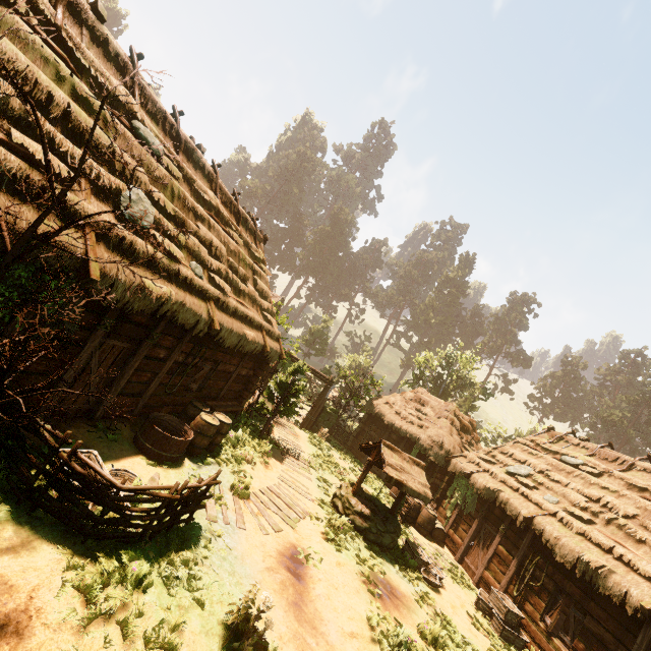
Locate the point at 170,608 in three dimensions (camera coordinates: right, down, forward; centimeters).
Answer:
(-216, 395, 454)

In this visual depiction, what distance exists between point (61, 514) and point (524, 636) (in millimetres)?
13280

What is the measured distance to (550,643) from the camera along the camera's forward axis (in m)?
9.65

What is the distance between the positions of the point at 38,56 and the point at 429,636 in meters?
13.8

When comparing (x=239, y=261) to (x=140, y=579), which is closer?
(x=140, y=579)

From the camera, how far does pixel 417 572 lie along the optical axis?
35.2ft

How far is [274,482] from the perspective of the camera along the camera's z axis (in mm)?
10836

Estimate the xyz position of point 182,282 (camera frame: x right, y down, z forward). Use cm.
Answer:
(-364, -110, 830)

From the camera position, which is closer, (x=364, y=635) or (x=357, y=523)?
(x=364, y=635)

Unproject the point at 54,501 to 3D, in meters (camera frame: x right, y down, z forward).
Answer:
(-3.86, 2.51, 4.64)

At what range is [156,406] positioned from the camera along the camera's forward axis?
32.2 feet

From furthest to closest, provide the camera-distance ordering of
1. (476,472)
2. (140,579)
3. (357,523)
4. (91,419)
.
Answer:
(476,472), (357,523), (91,419), (140,579)

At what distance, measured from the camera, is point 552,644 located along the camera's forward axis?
9.59 meters

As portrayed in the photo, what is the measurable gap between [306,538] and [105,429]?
18.9ft

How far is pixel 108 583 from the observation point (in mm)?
4332

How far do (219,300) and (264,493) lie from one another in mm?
5976

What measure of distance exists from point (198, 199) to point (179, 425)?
6.97 metres

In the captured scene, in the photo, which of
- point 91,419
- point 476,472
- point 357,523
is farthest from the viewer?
point 476,472

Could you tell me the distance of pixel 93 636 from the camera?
3.83 meters

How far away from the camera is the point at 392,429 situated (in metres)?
21.3

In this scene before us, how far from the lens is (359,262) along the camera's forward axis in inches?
2640

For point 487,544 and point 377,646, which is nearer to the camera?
point 377,646

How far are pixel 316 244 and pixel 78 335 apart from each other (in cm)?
5539
